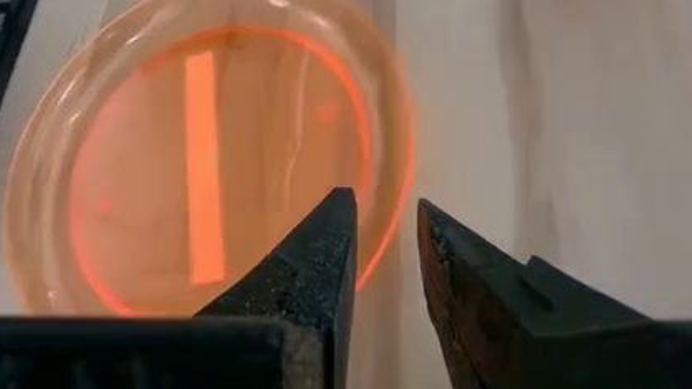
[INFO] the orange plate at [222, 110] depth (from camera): 21 centimeters.
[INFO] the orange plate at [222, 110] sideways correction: Left: 5 centimeters.
